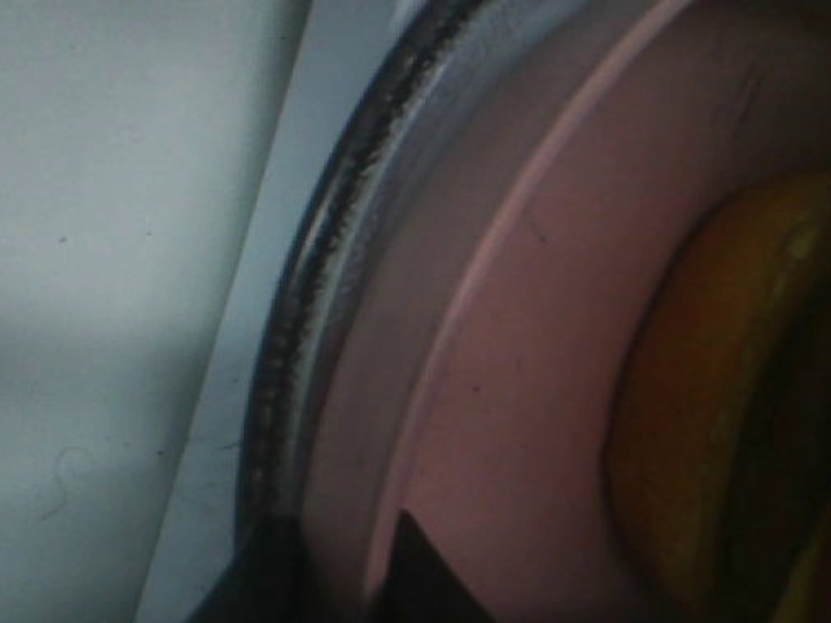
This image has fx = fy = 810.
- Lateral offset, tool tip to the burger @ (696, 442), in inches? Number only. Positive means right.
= +2.4
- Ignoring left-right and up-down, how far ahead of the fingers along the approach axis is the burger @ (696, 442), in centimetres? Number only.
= 1.9
